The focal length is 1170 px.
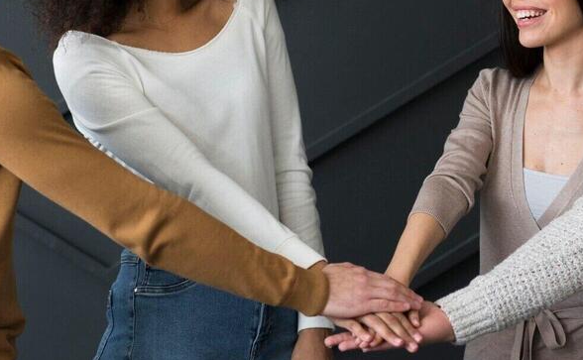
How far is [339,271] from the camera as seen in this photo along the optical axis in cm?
174

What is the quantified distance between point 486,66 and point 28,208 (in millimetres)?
1013

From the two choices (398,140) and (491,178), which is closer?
(491,178)

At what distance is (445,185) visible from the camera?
1.84 metres

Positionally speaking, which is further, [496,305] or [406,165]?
[406,165]

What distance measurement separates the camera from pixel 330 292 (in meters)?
1.70

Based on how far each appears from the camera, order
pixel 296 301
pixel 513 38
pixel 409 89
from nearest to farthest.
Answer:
pixel 296 301
pixel 513 38
pixel 409 89

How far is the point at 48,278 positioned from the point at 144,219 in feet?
3.56

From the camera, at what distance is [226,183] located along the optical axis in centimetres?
168

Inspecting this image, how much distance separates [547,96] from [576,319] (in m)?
0.37

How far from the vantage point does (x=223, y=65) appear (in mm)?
1756

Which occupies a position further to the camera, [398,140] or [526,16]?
[398,140]

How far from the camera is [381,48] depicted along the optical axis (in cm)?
247

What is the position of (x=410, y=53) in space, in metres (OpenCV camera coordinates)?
(0.25, -0.27, 2.46)

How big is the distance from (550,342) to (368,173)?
825 mm

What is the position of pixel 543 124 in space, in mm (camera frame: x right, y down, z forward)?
(407, -89, 1855)

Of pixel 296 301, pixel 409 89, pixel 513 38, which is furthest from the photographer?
pixel 409 89

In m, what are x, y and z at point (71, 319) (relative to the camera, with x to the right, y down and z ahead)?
(-0.46, 0.30, 2.53)

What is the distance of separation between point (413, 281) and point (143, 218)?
1115 millimetres

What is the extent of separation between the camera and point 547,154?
1835mm

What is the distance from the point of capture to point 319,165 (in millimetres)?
2497

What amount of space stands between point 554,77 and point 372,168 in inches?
26.9

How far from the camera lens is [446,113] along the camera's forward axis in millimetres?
2479
